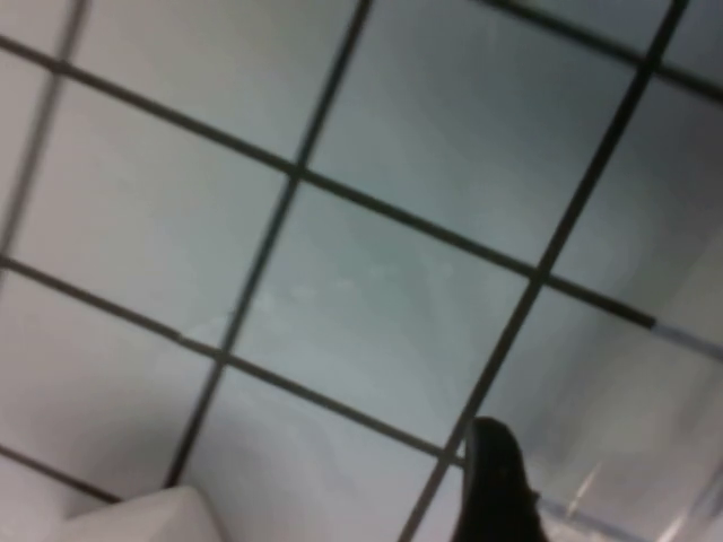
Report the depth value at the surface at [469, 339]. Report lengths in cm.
15.1 cm.
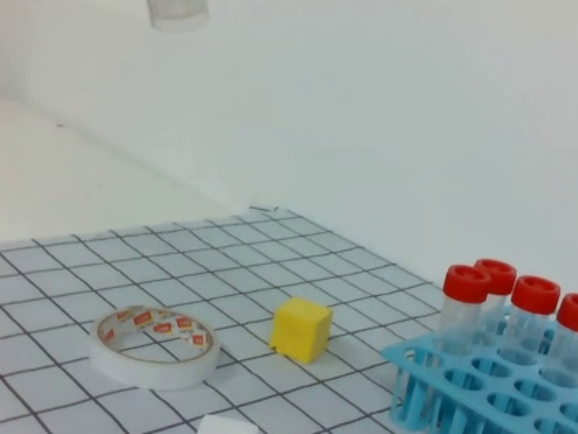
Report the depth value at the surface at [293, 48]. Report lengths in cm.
93.0 cm.
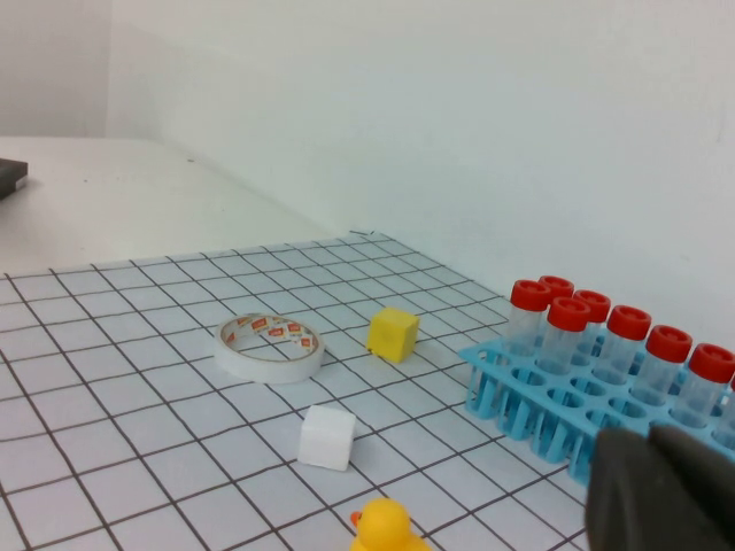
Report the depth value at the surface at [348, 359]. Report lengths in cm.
60.9 cm.
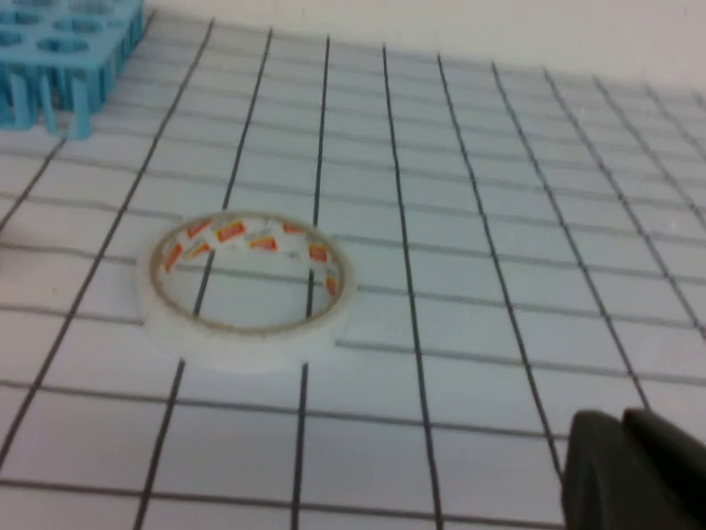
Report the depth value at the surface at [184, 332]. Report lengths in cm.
27.6 cm.
